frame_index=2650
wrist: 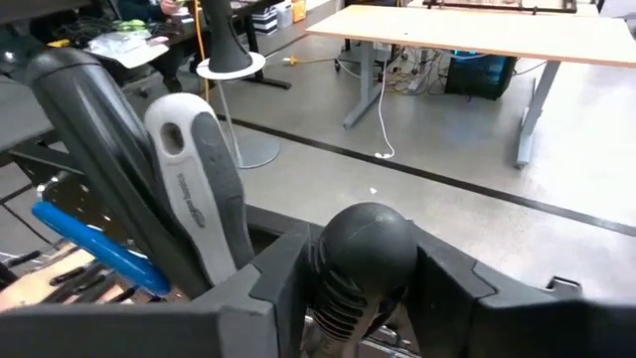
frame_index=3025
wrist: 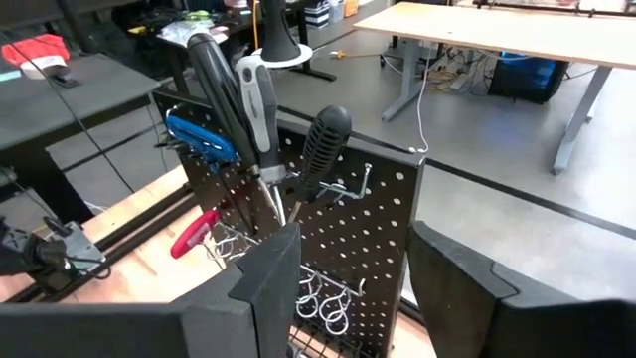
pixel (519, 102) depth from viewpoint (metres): 2.69
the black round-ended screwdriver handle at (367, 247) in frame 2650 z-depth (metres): 0.08
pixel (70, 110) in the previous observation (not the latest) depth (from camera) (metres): 0.11
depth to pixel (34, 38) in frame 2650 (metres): 2.62
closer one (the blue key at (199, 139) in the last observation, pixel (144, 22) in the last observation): blue key at (199, 139) in the last observation
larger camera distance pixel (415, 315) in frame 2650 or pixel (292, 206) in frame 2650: pixel (292, 206) in frame 2650
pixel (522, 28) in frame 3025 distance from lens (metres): 2.03
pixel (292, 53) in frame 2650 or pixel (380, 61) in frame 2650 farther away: pixel (292, 53) in frame 2650
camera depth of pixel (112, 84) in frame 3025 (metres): 0.99
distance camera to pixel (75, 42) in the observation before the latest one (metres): 1.89
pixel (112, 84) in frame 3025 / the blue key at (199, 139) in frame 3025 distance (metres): 0.91
